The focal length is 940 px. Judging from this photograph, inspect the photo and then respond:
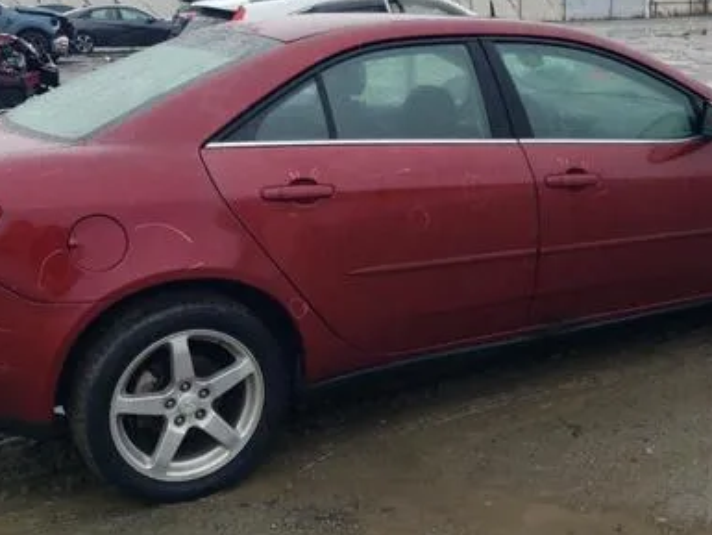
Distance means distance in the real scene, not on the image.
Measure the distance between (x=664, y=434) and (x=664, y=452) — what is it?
15 centimetres

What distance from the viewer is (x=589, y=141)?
12.2ft

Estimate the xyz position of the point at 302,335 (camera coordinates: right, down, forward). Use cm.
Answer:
(-18, 23, 325)

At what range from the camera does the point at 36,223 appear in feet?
9.25

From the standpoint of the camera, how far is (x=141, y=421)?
10.5ft

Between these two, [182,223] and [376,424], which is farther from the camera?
[376,424]

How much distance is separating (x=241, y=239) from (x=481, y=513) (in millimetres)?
1176

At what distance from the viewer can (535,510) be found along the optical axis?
122 inches

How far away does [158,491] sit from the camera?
3.12m

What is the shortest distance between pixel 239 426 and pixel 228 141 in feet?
3.15

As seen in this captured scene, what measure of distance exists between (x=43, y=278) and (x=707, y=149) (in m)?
2.76

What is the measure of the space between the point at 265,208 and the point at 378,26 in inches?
35.9

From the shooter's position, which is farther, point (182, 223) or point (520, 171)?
point (520, 171)

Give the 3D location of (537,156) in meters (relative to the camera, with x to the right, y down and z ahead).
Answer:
(0.69, -0.43, 3.58)

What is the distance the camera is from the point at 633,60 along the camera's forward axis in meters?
3.96

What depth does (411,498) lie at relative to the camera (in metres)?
3.19

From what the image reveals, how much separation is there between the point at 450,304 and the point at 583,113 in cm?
100

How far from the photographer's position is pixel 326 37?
3.39 meters

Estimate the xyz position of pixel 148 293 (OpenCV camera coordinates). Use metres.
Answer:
(-0.65, 0.08, 2.99)

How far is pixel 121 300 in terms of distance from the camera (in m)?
2.93

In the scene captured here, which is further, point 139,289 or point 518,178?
point 518,178
